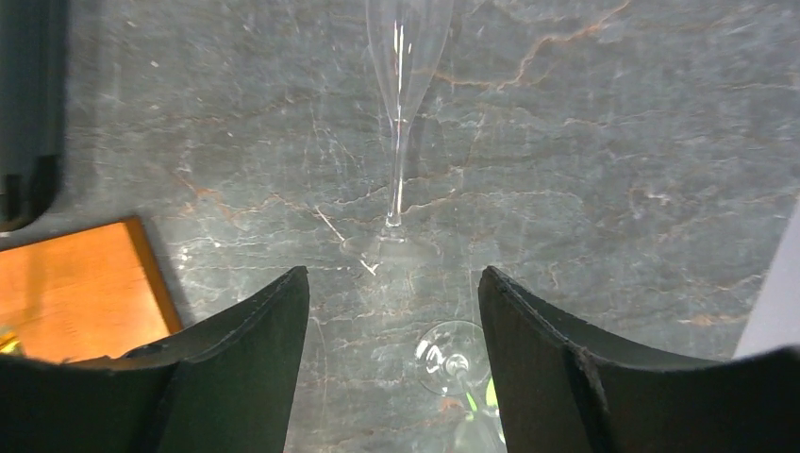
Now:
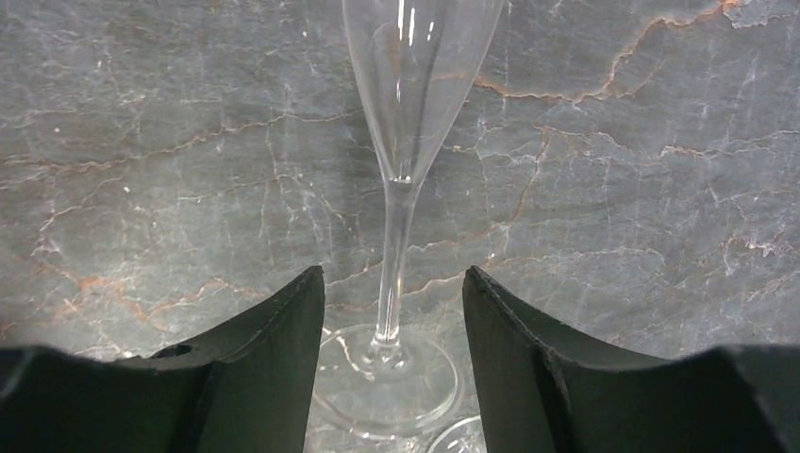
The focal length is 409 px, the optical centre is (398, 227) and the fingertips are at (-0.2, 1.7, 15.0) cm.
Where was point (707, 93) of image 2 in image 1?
[589, 84]
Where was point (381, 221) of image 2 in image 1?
[378, 160]
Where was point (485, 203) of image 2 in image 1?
[445, 152]
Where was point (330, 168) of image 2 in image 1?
[346, 126]
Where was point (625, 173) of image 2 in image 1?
[541, 136]
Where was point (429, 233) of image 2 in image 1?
[409, 171]
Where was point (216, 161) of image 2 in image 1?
[281, 119]
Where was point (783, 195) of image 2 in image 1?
[666, 157]
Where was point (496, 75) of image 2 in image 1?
[446, 71]
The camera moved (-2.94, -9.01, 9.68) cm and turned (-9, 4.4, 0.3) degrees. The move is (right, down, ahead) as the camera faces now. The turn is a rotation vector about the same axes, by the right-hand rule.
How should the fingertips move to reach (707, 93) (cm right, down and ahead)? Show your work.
Match in image 1: (589, 84)
Lens distortion: small
With the camera's turn undone = (589, 84) rotated by (9, -4.4, -0.3) degrees = (563, 12)
Parallax in x = 563 - 707 = -144 px
Pixels from centre = 563 - 398 = 165 px
Depth = (focal length * move right - pixels from centre * move ahead) / parallax = (409 * (-2.94) - 165 * 9.68) / (-144) = (-1202.46 - 1597.2) / (-144) = -2799.66 / (-144) = 19.4 cm
Right of the camera = (x - centre x) * depth / focal length = (707 - 398) * 19.4 / 409 = 14.7 cm
Down from the camera = (y - centre y) * depth / focal length = (93 - 227) * 19.4 / 409 = -6.4 cm
From the fingertips = (right, down, depth) - fingertips = (14.7, -6.4, 19.4) - (-0.2, 1.7, 15.0) = (14.9, -8.1, 4.4) cm
Is that point where the fingertips would close? no
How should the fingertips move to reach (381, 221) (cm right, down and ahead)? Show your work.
Match in image 1: (378, 160)
Lens distortion: small
With the camera's turn undone = (378, 160) rotated by (9, -4.4, -0.3) degrees = (344, 91)
Parallax in y = 91 - 221 = -130 px
Pixels from centre = 91 - 227 = -136 px
Depth = (focal length * move down - pixels from centre * move ahead) / parallax = (409 * (-9.01) - (-136) * 9.68) / (-130) = (-3685.09 - (-1316.48)) / (-130) = -2368.61 / (-130) = 18.2 cm
Right of the camera = (x - centre x) * depth / focal length = (381 - 398) * 18.2 / 409 = -0.8 cm
Down from the camera = (y - centre y) * depth / focal length = (221 - 227) * 18.2 / 409 = -0.3 cm
From the fingertips = (right, down, depth) - fingertips = (-0.8, -0.3, 18.2) - (-0.2, 1.7, 15.0) = (-0.6, -2.0, 3.2) cm
Is that point where the fingertips would close? no
